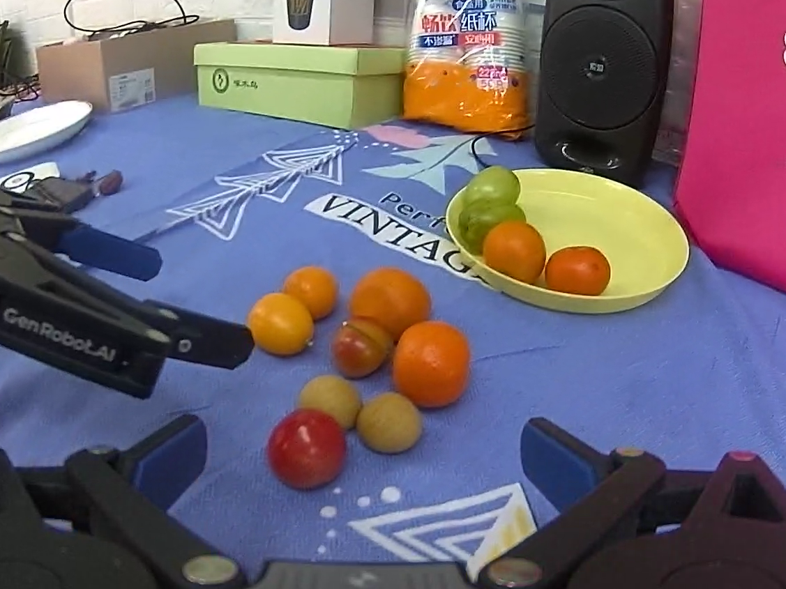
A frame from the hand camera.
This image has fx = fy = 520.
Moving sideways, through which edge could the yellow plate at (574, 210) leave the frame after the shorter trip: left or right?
right
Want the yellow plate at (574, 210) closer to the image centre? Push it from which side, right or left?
right
